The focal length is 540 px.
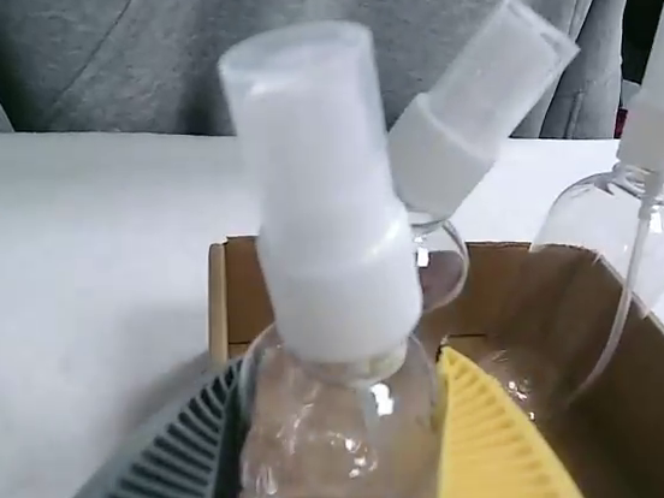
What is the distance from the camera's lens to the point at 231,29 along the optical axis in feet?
1.007

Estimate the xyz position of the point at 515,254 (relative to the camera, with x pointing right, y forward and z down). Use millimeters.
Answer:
(72, 213, 2)

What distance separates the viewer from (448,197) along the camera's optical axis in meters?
0.128

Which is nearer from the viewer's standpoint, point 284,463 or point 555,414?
point 284,463

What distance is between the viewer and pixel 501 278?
220mm

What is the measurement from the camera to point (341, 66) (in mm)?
73

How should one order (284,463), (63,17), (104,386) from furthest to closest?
(63,17) → (104,386) → (284,463)

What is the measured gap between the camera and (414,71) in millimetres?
363

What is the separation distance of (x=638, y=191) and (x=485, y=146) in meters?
0.066

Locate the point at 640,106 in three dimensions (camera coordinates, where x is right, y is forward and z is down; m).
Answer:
(0.083, 0.148, -0.038)

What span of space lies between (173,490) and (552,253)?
146 mm

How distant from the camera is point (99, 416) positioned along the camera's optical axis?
185mm

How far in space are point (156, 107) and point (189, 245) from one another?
11.0 centimetres

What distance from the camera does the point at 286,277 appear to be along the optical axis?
0.090 metres

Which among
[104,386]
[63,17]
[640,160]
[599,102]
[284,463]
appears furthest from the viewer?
[599,102]

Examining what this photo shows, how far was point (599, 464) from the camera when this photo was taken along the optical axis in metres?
0.203

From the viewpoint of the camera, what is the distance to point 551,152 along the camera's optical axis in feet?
1.351

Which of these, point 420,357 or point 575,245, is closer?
point 420,357

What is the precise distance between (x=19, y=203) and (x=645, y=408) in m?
0.285

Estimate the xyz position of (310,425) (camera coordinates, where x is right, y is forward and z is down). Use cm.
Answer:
(-0.4, 9.9, 3.2)

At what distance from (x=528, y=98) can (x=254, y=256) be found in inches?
4.49

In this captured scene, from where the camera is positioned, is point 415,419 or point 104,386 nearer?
point 415,419
